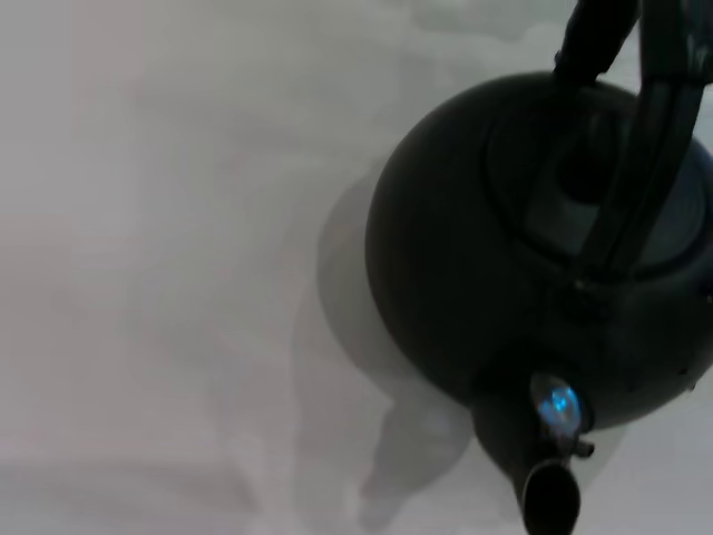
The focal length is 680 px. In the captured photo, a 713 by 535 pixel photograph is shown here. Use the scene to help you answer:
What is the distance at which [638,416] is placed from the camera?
21.9cm

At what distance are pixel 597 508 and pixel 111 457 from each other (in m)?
0.177

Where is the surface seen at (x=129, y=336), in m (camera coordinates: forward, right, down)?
(0.266, -0.085, 0.026)

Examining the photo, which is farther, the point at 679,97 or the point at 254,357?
the point at 254,357

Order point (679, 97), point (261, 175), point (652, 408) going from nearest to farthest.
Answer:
point (679, 97)
point (652, 408)
point (261, 175)

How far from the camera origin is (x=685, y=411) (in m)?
0.274

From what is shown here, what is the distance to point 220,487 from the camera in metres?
0.241

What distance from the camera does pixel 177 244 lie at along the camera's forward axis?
0.945 ft

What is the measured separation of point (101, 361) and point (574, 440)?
174mm

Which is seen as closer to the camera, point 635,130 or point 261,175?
point 635,130

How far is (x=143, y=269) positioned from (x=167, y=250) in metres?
0.013

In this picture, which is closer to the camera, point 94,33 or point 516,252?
point 516,252

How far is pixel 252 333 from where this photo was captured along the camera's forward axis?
271 mm

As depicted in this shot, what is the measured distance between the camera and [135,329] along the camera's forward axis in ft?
0.877

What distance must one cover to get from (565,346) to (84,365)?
0.571 ft

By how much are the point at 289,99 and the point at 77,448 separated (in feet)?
0.610

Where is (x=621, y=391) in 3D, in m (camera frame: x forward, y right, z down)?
(0.204, 0.081, 0.036)

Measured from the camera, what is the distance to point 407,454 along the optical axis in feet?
0.833

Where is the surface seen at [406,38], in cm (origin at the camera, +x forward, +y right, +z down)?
(36.5, 3.0, -12.4)

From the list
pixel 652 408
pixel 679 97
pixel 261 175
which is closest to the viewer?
pixel 679 97

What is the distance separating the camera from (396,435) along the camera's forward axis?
25.7cm

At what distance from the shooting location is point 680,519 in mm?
253

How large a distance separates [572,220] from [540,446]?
72 millimetres
